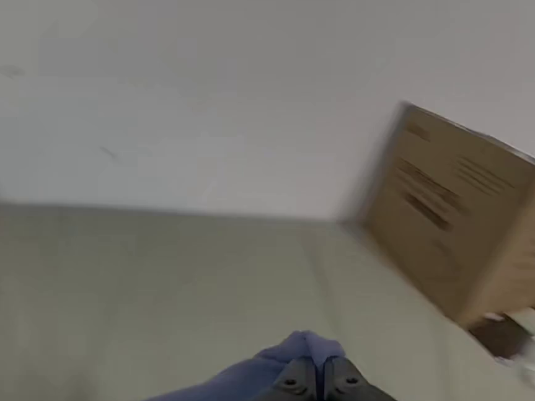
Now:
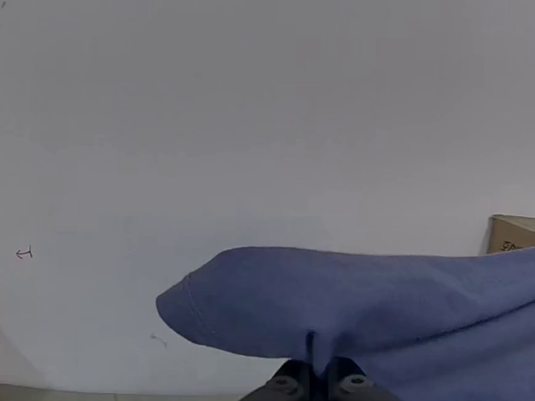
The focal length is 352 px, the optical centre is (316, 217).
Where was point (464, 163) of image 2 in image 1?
[389, 55]
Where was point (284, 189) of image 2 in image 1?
[240, 40]
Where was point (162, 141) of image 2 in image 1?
out of view
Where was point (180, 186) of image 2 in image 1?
[158, 24]
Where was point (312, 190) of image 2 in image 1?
[263, 46]
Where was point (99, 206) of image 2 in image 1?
[86, 32]
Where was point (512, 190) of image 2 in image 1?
[427, 89]
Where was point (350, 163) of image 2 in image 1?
[297, 32]
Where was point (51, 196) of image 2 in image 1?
[45, 20]
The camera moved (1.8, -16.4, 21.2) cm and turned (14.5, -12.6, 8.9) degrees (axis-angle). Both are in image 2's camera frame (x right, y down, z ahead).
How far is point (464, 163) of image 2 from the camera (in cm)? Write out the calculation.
Match in image 1: (389, 55)
Lens distortion: too large to triangulate
Depth ≈ 90.7 cm
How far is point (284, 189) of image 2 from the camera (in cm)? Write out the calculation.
Match in image 1: (240, 40)
Lens distortion: too large to triangulate
Depth ≈ 79.5 cm
